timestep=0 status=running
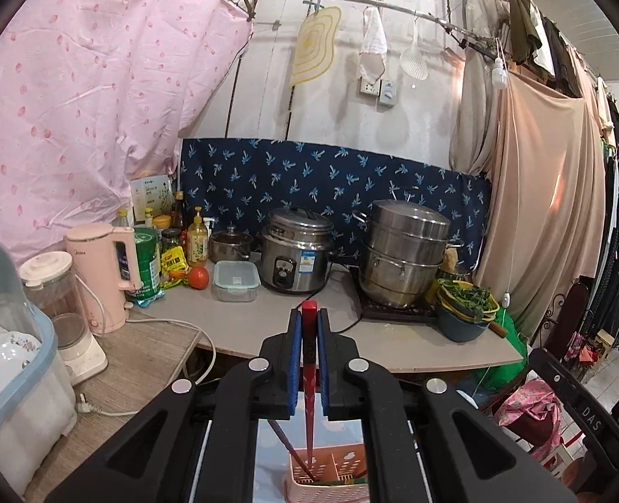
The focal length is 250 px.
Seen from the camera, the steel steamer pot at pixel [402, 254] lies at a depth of 718mm.
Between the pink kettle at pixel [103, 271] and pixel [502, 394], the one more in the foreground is the pink kettle at pixel [103, 271].
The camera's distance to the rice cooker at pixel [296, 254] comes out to 803mm.
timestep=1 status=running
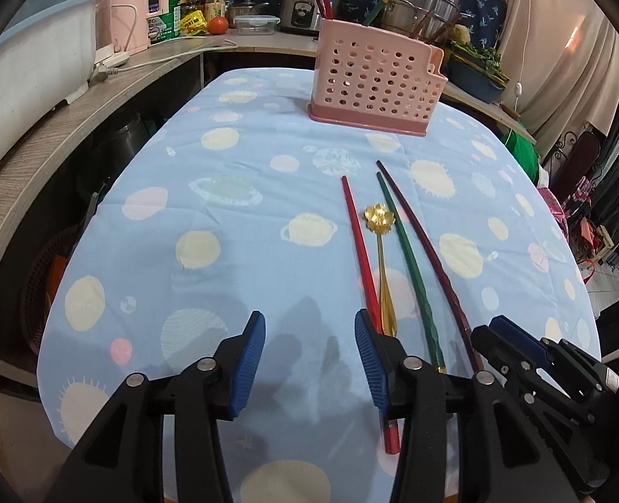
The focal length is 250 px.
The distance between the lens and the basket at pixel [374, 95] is 279mm.
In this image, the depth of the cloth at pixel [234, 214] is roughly 201mm.
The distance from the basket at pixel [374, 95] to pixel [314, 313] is 285mm.
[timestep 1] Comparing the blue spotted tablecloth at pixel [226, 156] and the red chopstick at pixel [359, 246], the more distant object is the blue spotted tablecloth.
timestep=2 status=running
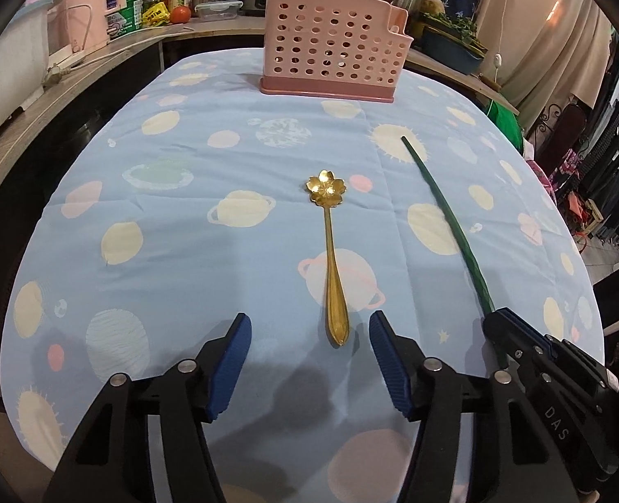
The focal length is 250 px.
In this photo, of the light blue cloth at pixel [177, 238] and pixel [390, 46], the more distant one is pixel [390, 46].
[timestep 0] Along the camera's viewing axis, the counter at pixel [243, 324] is 667mm out.
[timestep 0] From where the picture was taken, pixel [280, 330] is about 671mm away.
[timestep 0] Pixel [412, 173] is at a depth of 984mm.
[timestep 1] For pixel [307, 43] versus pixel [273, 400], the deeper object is pixel [307, 43].
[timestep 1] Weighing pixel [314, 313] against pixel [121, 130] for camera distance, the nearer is pixel [314, 313].
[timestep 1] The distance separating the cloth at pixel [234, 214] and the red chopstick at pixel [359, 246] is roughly 105mm.
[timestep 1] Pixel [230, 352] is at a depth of 86mm.
